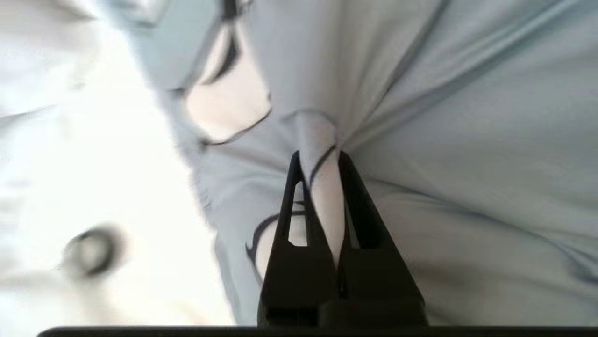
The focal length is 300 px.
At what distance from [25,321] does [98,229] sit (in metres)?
0.15

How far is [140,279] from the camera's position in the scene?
363 millimetres

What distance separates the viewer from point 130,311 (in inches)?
14.03

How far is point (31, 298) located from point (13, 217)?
4.97 inches

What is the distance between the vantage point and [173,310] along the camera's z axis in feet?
1.12

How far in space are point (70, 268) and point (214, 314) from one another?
0.725 feet

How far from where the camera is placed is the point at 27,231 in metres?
0.42

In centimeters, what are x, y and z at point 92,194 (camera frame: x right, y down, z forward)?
(-28.4, 3.3, 40.5)

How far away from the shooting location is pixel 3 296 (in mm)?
408

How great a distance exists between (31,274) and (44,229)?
0.202ft

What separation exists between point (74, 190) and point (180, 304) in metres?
0.23

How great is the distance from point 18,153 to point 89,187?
0.518 feet

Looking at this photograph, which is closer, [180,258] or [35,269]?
[180,258]

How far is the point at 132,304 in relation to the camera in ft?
1.17

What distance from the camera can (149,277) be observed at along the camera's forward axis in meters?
0.36

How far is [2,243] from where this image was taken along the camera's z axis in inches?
16.94

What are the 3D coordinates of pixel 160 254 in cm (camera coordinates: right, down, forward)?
(-16.9, 10.3, 36.2)

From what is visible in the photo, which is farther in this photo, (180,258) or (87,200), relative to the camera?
(87,200)

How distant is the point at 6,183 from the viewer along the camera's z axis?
1.481 ft

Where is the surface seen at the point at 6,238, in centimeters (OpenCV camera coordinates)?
(-42.6, 9.9, 43.0)
